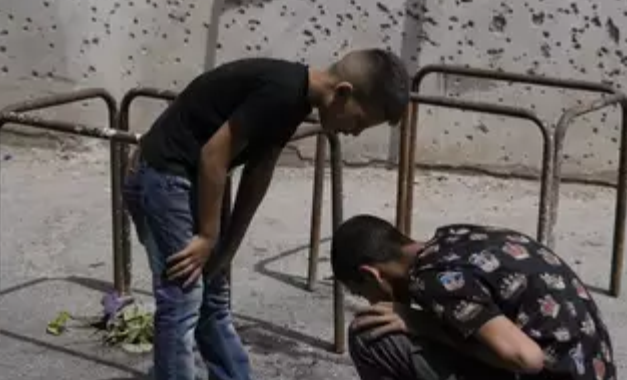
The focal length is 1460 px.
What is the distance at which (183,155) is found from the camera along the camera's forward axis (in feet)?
12.2

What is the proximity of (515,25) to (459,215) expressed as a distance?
3.15 ft

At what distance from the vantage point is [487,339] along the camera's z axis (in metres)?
3.17

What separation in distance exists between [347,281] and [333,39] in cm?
361

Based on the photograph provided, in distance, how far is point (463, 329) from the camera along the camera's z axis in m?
3.18

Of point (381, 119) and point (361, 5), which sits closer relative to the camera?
point (381, 119)

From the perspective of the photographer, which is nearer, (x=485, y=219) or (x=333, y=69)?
(x=333, y=69)

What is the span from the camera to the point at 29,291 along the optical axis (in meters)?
5.24

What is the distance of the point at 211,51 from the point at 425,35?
3.33 ft

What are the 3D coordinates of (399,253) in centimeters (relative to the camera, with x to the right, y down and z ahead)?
(20, 15, 337)

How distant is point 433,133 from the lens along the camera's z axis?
22.9 ft

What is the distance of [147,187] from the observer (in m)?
3.75

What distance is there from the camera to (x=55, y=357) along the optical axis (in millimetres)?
4598

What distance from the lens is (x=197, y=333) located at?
13.2 ft

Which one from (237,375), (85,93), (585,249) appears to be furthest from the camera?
(585,249)

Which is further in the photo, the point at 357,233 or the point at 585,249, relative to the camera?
the point at 585,249

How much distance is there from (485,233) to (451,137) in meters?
3.64

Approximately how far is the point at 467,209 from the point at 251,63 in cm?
313

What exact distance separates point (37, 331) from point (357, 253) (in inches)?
71.8

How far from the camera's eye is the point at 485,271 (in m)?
3.24

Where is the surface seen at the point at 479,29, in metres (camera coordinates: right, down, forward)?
(0.77, -0.75, 6.81)

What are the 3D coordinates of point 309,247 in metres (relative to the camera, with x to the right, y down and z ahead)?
(-0.02, 0.23, 5.78)

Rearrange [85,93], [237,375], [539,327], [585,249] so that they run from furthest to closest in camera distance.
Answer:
[585,249], [85,93], [237,375], [539,327]
